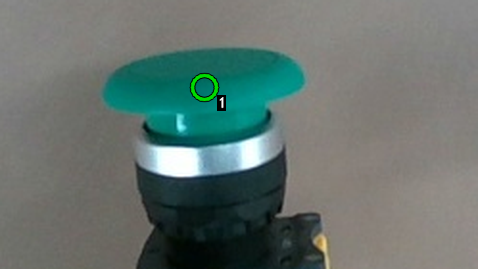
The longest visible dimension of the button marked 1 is 37mm.
